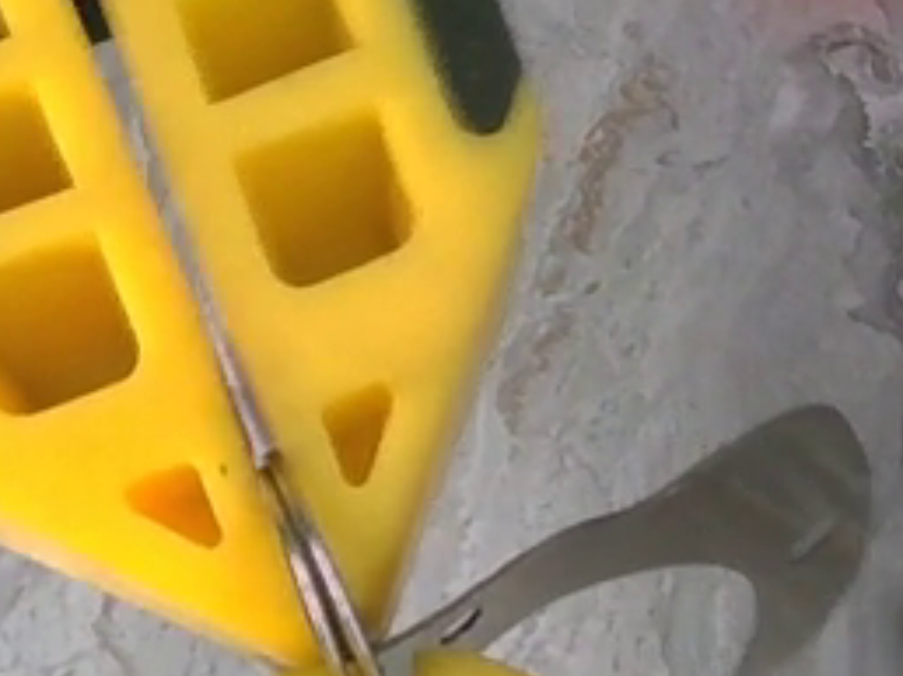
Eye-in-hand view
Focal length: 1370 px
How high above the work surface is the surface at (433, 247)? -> ~20.9 cm.
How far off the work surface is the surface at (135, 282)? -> ~21.1 cm.
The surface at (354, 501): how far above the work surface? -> ~20.2 cm.
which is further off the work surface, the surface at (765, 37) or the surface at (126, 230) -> The surface at (126, 230).
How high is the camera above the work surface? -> ~28.5 cm.
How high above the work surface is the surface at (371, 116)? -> ~21.4 cm.
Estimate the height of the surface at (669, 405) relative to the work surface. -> ~0.0 cm.
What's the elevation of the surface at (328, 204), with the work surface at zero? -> ~20.7 cm.
